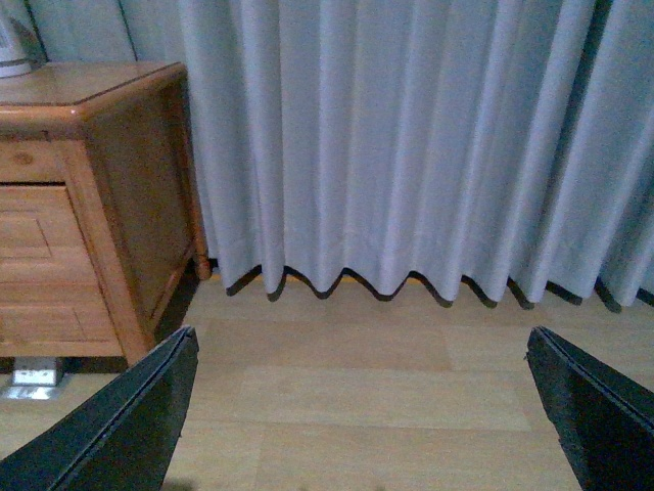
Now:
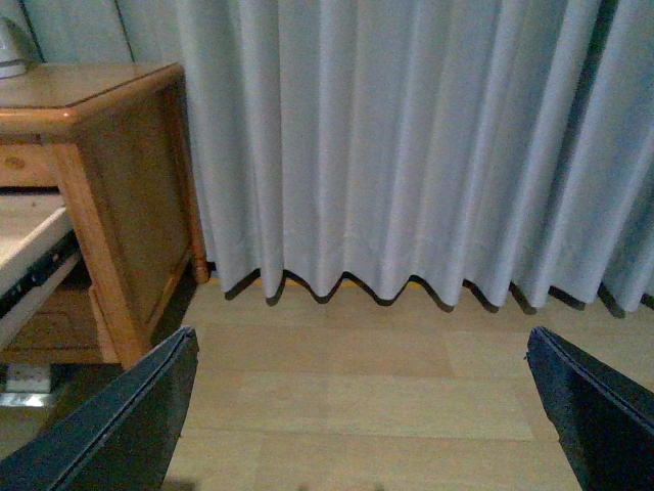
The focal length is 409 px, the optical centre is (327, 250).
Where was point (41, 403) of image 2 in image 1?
[47, 396]
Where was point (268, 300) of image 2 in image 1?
[269, 295]
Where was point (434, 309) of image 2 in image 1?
[433, 304]
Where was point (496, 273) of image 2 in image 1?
[494, 269]
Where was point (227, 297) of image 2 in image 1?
[229, 293]
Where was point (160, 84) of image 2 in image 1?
[164, 83]
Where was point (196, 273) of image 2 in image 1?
[198, 270]
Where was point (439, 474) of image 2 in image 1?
[438, 464]
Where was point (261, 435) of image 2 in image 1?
[262, 427]
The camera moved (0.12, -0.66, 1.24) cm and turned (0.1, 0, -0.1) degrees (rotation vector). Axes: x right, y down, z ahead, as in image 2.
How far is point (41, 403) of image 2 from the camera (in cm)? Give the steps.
Same point in image 1: (47, 396)
Lens distortion: small
With the camera's turn undone = (47, 396) rotated by (-0.1, 0, 0.1) degrees = (47, 396)
Shift in y = 396 - 403 = -7 px, too small to triangulate
Depth ≈ 67.7 cm
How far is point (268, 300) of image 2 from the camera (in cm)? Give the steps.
Same point in image 1: (269, 295)
Lens distortion: small
With the camera's turn undone = (269, 295) rotated by (-0.1, 0, 0.1) degrees = (269, 296)
Shift in y = 296 - 300 = -4 px, too small to triangulate
Depth ≈ 95.4 cm
